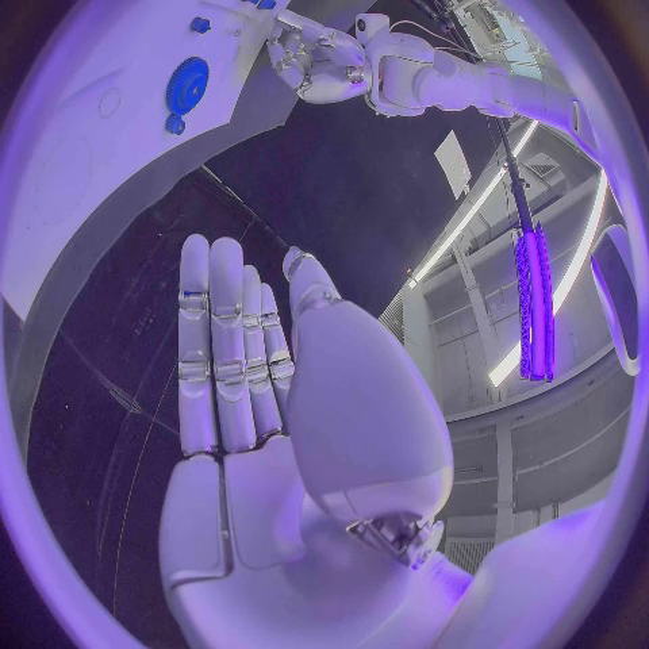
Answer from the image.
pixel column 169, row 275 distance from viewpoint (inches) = 21.4
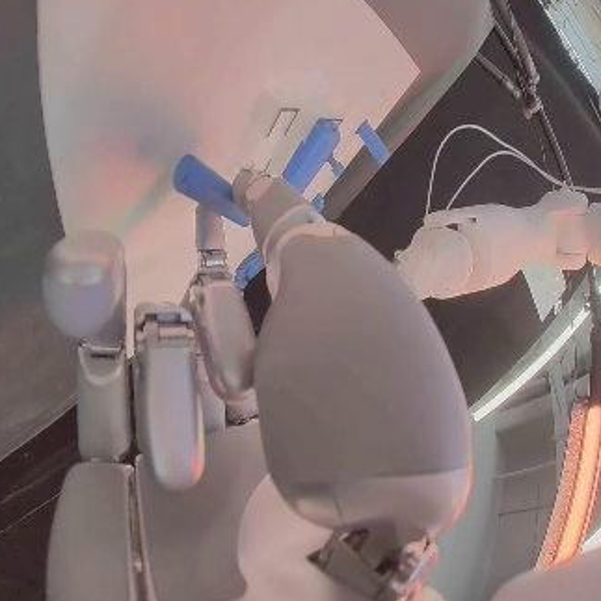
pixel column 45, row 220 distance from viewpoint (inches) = 2.8
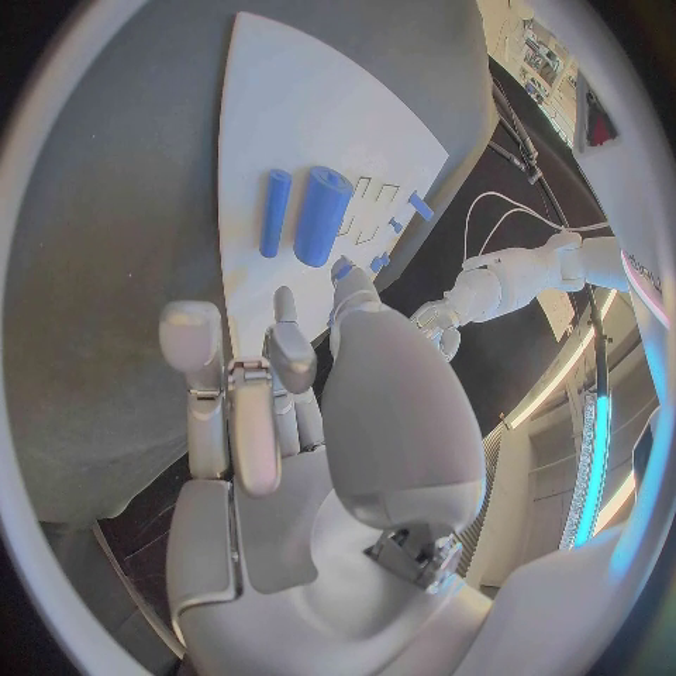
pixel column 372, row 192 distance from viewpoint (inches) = 6.4
